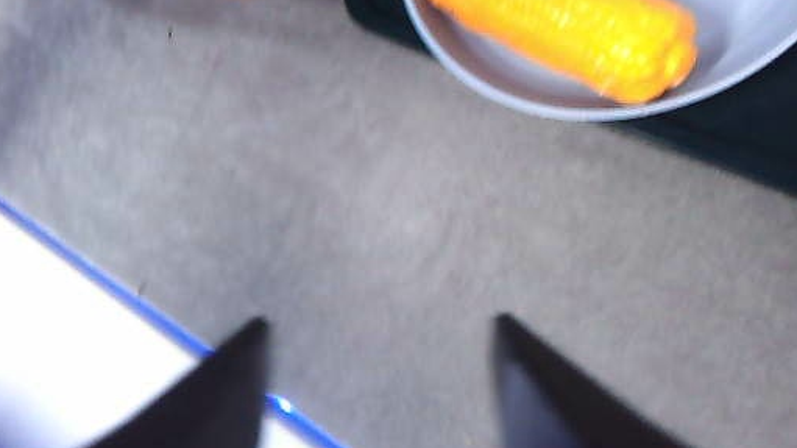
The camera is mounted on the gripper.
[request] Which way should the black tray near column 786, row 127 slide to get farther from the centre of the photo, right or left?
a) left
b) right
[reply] b
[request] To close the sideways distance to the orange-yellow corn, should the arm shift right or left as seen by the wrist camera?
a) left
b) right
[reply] b
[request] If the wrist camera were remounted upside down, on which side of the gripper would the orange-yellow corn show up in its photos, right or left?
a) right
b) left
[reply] b
